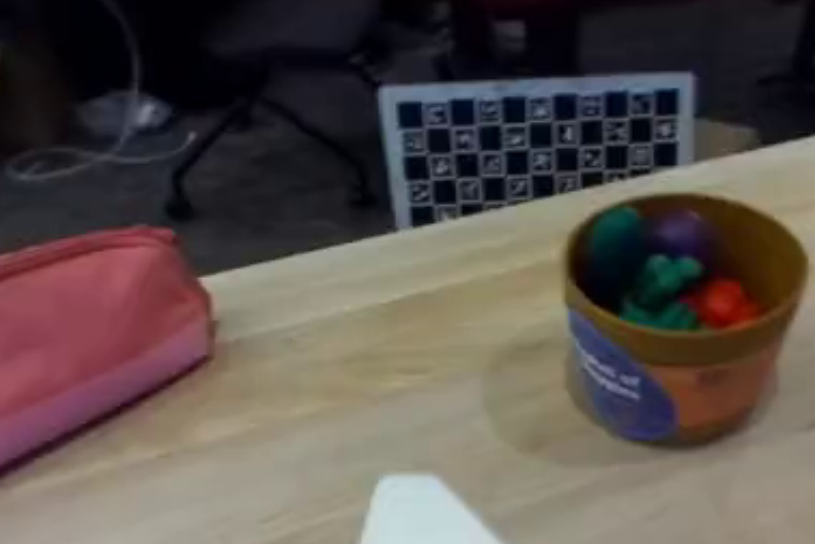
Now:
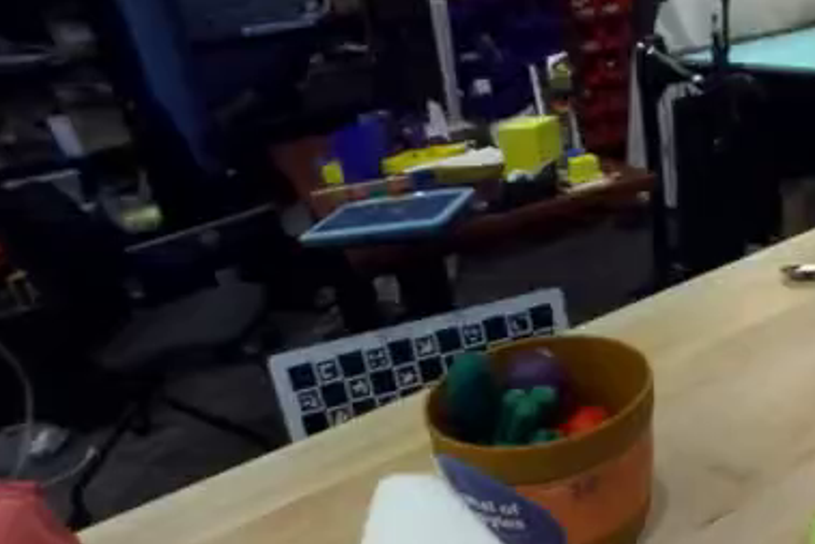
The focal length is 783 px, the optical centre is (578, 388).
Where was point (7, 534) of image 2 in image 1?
[148, 281]
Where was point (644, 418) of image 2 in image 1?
[784, 320]
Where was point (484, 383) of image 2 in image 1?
[630, 242]
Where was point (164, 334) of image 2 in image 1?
[274, 29]
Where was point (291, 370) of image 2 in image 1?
[400, 106]
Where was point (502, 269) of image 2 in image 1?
[629, 22]
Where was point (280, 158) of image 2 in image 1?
out of view
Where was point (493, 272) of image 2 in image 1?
[619, 23]
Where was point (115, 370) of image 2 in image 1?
[223, 60]
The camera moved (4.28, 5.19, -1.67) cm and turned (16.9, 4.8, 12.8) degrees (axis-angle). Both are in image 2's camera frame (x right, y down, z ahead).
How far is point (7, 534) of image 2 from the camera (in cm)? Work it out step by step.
Same point in image 1: (148, 281)
Lens distortion: small
With the camera's turn undone = (148, 281) rotated by (-16.9, -4.8, -12.8) degrees = (60, 626)
Disparity in y = 626 − 534 = 92 px
Pixels from centre = 626 − 388 = 238 px
Depth = (focal length × move down − pixels from centre × move ahead) / disparity = (783 × 5.19 − 238 × (-1.67)) / 92 = (4063.77 − (-397.46)) / 92 = 4461.23 / 92 = 48.5 cm
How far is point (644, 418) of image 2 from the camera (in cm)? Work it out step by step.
Same point in image 1: (784, 320)
Lens distortion: small
With the camera's turn undone = (784, 320) rotated by (-16.9, -4.8, -12.8) degrees = (723, 514)
Disparity in y = 514 − 418 = 96 px
Pixels from centre = 514 − 388 = 126 px
Depth = (focal length × move down − pixels from centre × move ahead) / disparity = (783 × 5.19 − 126 × (-1.67)) / 96 = (4063.77 − (-210.42)) / 96 = 4274.19 / 96 = 44.5 cm
